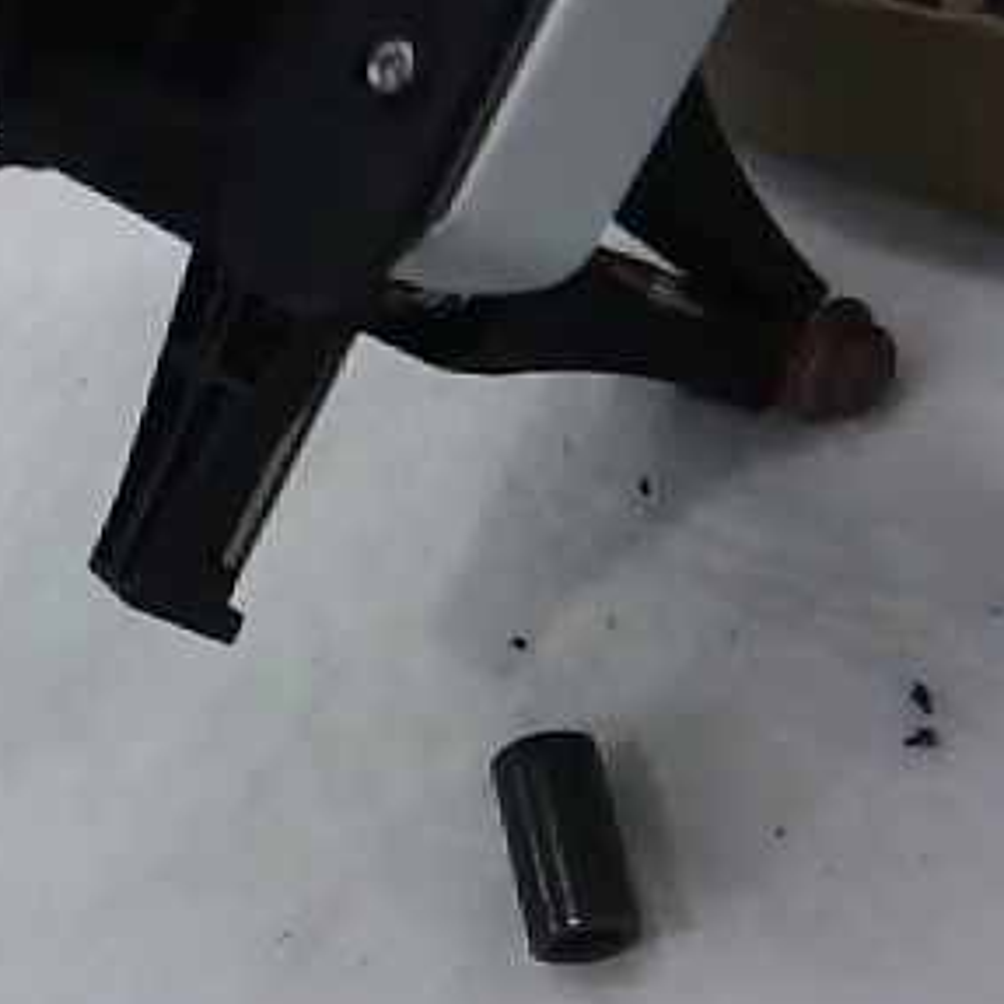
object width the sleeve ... 18 mm
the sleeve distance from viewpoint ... 266 mm
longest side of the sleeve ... 38 mm
